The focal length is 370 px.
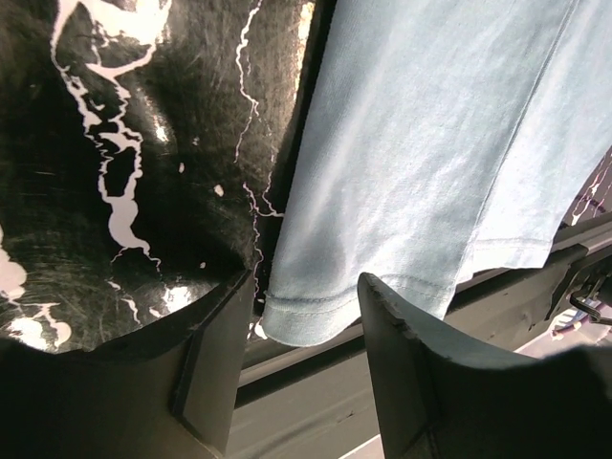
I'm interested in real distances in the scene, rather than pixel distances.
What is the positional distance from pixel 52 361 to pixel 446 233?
0.183 meters

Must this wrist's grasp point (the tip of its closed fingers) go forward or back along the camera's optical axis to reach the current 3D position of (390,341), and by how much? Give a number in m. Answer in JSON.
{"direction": "back", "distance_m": 0.056}

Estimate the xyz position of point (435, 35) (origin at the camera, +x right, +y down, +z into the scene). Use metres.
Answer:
(0.047, -0.072, 0.134)

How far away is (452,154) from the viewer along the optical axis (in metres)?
0.172

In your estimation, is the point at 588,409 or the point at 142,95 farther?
the point at 142,95

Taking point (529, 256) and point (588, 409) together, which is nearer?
point (588, 409)

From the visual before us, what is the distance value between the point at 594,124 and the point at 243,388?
27.0 cm

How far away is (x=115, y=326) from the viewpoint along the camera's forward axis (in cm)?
13.0

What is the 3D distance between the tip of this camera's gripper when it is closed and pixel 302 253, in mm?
11

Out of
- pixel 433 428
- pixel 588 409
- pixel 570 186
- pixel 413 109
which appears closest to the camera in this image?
pixel 588 409

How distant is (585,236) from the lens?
1.196ft

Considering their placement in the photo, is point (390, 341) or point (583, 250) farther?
point (583, 250)

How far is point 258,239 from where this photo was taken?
145 mm

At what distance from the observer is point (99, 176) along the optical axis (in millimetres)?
103

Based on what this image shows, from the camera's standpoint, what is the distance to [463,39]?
142mm

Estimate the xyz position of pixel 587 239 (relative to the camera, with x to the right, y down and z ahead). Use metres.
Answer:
(0.283, 0.007, 0.372)

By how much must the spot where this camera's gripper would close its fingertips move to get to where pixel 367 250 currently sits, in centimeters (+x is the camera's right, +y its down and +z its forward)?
(3.0, -1.1, 2.6)

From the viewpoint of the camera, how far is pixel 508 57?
0.160m

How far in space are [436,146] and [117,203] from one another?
0.130 meters

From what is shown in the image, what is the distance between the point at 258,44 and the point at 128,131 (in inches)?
1.76

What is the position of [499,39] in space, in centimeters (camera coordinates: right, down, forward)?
(7.9, -8.0, 15.2)

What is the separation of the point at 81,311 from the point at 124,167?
5.1 cm

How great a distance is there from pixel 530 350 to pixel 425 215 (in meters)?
0.372

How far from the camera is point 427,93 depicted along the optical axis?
14.7 cm

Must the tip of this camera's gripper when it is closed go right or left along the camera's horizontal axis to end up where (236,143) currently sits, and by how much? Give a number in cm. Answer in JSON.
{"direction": "left", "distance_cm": 2.1}

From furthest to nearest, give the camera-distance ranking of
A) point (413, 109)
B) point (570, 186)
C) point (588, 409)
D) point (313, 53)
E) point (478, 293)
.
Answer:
1. point (478, 293)
2. point (570, 186)
3. point (413, 109)
4. point (313, 53)
5. point (588, 409)

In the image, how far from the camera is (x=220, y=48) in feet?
0.339
